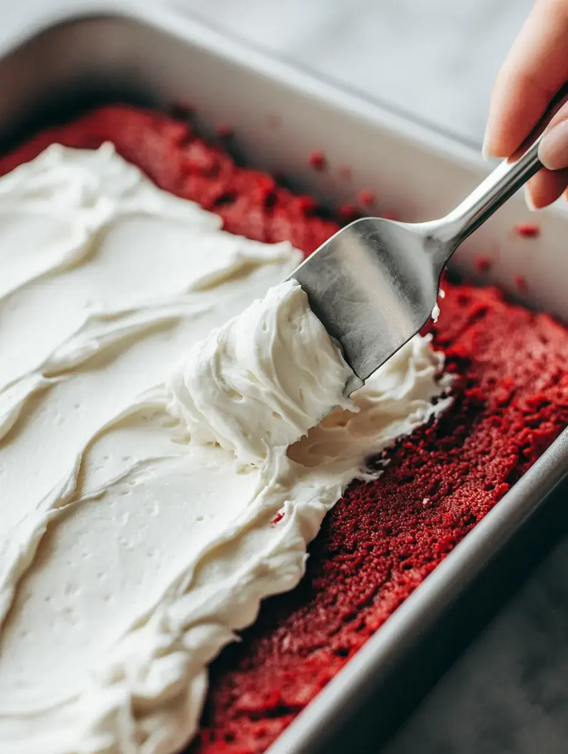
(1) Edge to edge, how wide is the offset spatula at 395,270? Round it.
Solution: Approx. 5 cm.
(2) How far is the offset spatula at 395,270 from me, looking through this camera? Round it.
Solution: Approx. 52 cm.
